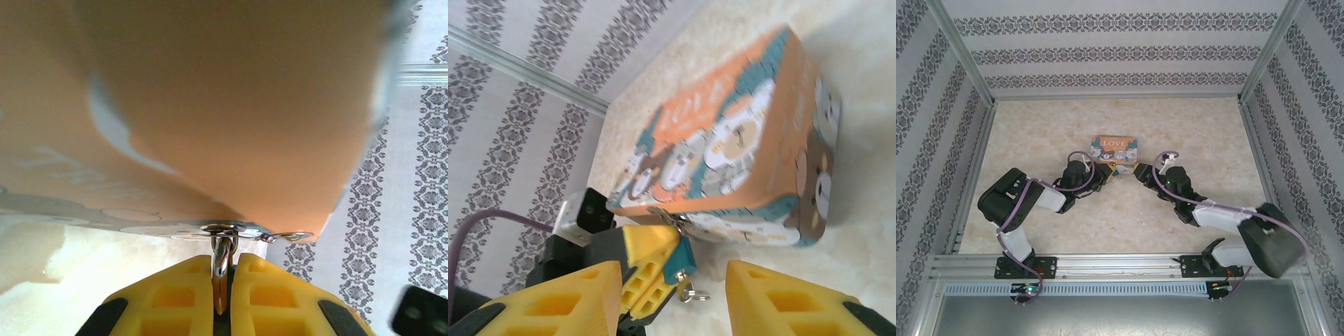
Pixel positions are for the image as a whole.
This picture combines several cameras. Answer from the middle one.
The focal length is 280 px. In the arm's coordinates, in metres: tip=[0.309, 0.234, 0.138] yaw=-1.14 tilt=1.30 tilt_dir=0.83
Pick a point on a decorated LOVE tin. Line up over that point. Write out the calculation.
Decorated LOVE tin: at (742, 140)
Going straight down, the gripper lands at: (857, 311)
Gap right in the picture ≈ 0.012 m, after correcting for the viewing angle (in raw pixels, the point is left of the landing spot)
Gap up in the picture ≈ 0.074 m
Picture right, in the arm's axes = (cos(yaw), sin(yaw)) = (cos(-1.14), sin(-1.14)) = (0.418, -0.909)
Picture up, in the arm's axes = (-sin(yaw), cos(yaw)) = (0.909, 0.418)
Move = gap right × picture right + gap up × picture up = 0.012 × (0.418, -0.909) + 0.074 × (0.909, 0.418) = (0.072, 0.020) m
Goal = tip + move = (0.309, 0.234) + (0.072, 0.020) = (0.381, 0.254) m
Distance to move = √(0.072² + 0.020²) = 0.075 m
Lined up before moving (within 0.02 m)? 0.075 ≥ 0.02, so no
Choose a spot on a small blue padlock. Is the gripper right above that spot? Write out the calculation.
Small blue padlock: at (684, 253)
Going straight down, the gripper lands at: (857, 311)
Gap right in the picture ≈ -0.064 m
Gap up in the picture ≈ 0.038 m
Picture right, in the arm's axes = (cos(yaw), sin(yaw)) = (cos(-1.14), sin(-1.14)) = (0.418, -0.909)
Picture up, in the arm's axes = (-sin(yaw), cos(yaw)) = (0.909, 0.418)
Move = gap right × picture right + gap up × picture up = -0.064 × (0.418, -0.909) + 0.038 × (0.909, 0.418) = (0.008, 0.074) m
Goal = tip + move = (0.309, 0.234) + (0.008, 0.074) = (0.317, 0.308) m
Distance to move = √(0.008² + 0.074²) = 0.074 m
Lined up (within 0.02 m)? 0.074 ≥ 0.02, so no
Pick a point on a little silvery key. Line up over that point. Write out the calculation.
Little silvery key: at (686, 288)
Going straight down, the gripper lands at: (857, 311)
Gap right in the picture ≈ -0.082 m
Gap up in the picture ≈ 0.021 m
Picture right, in the arm's axes = (cos(yaw), sin(yaw)) = (cos(-1.14), sin(-1.14)) = (0.418, -0.909)
Picture up, in the arm's axes = (-sin(yaw), cos(yaw)) = (0.909, 0.418)
Move = gap right × picture right + gap up × picture up = -0.082 × (0.418, -0.909) + 0.021 × (0.909, 0.418) = (-0.015, 0.083) m
Goal = tip + move = (0.309, 0.234) + (-0.015, 0.083) = (0.294, 0.317) m
Distance to move = √((-0.015)² + 0.083²) = 0.084 m
Lined up before moving (within 0.02 m)? 0.084 ≥ 0.02, so no
